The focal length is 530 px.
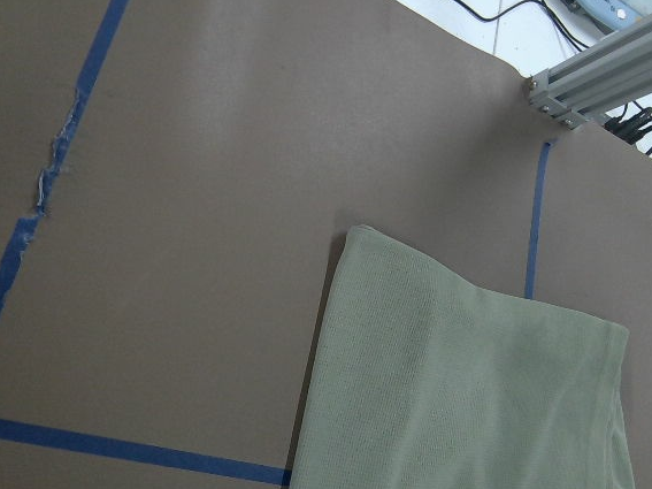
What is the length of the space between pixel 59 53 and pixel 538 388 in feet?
1.48

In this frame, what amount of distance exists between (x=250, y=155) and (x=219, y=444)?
7.65 inches

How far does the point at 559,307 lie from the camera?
0.50m

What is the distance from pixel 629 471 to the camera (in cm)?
50.2

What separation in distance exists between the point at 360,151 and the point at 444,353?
17.6 centimetres

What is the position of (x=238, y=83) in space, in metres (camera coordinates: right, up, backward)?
(-0.064, 0.117, -0.388)

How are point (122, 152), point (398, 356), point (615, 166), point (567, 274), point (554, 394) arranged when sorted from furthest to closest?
point (615, 166)
point (567, 274)
point (554, 394)
point (398, 356)
point (122, 152)

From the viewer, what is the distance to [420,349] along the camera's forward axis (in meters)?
0.42

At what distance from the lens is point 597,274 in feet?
1.76

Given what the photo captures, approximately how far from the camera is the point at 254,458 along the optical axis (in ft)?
1.14

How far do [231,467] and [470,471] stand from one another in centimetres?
19.5

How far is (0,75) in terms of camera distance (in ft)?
1.04

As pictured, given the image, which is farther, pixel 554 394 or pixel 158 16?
pixel 554 394

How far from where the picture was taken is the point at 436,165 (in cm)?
46.1

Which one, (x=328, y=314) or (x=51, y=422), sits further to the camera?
(x=328, y=314)

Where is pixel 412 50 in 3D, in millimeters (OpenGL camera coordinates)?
(77, 173, -472)

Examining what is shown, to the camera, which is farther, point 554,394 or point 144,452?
point 554,394

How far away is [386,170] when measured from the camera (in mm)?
436

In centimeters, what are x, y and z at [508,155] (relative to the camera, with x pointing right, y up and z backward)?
(17.3, 8.4, -50.6)

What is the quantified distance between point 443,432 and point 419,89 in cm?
28.6

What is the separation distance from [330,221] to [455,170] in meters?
0.14

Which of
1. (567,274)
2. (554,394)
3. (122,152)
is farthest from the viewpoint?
(567,274)

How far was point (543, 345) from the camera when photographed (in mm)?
482
